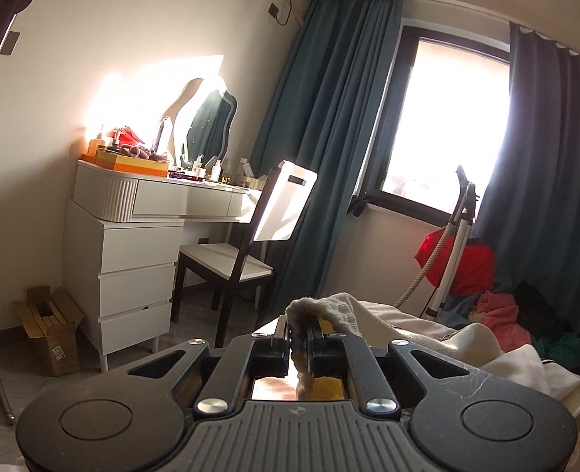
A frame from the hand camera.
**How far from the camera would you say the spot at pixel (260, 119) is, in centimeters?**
about 184.3 cm

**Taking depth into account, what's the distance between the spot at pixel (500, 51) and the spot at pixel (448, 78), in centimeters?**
about 51.7 cm

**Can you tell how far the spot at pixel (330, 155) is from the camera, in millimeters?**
about 1686 mm

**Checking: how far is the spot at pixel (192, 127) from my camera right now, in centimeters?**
about 134.6 cm

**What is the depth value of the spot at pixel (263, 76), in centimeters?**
about 169.9 cm

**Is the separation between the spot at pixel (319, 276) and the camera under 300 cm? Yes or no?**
yes

